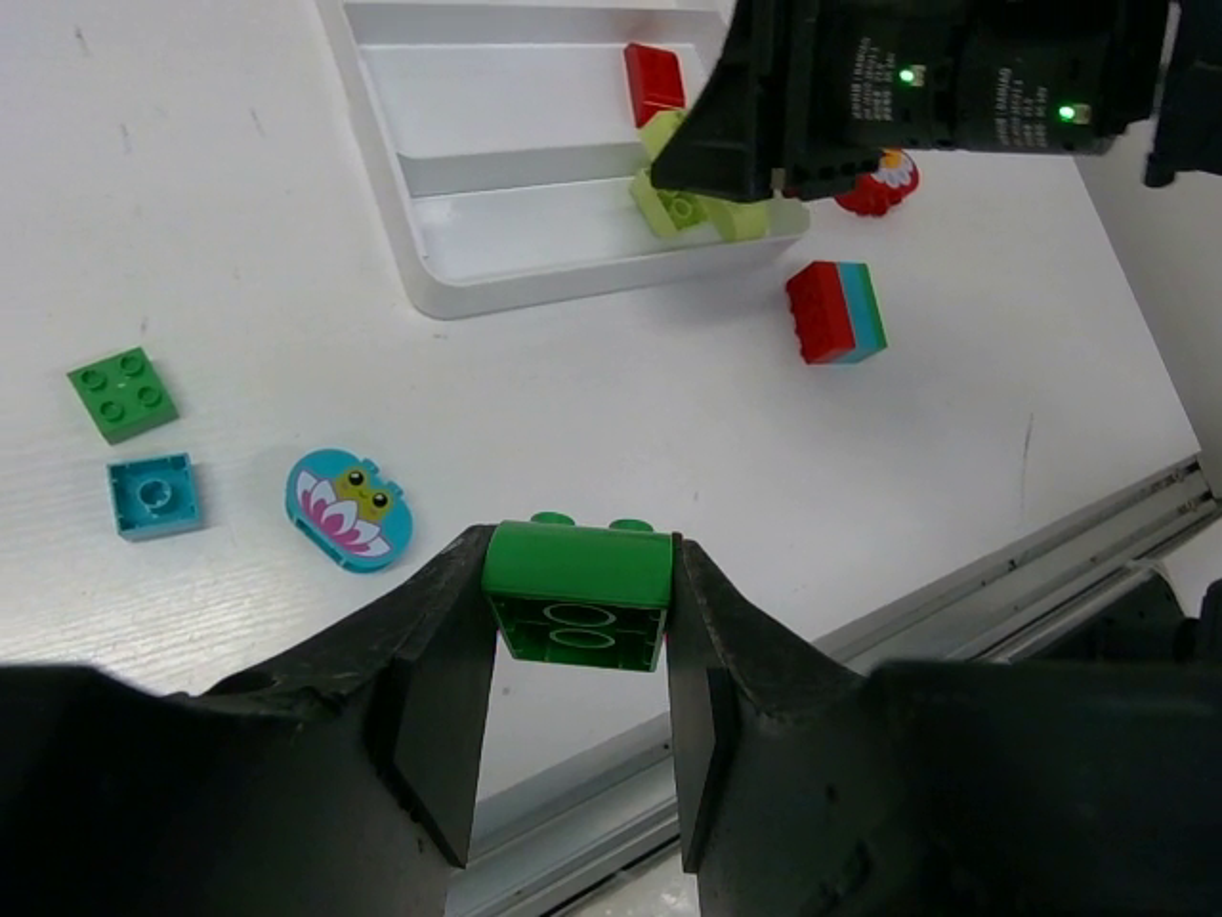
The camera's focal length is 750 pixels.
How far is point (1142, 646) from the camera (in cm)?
53.5
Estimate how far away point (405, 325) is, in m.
0.41
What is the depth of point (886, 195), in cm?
56.2
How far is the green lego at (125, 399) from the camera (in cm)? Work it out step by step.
True size ≈ 3.5 cm
Endpoints: (105, 359), (142, 433)
Apparent size = √((142 − 105)² + (433 − 359)²) = 83 px
Depth = focal length × true size ÷ apparent size = 750 × 3.5 ÷ 83 = 31.6 cm
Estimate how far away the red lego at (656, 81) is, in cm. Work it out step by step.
True size ≈ 3.6 cm
Endpoints: (628, 86), (681, 78)
Apparent size = √((681 − 628)² + (86 − 78)²) = 54 px
Depth = focal length × true size ÷ apparent size = 750 × 3.6 ÷ 54 = 50.0 cm
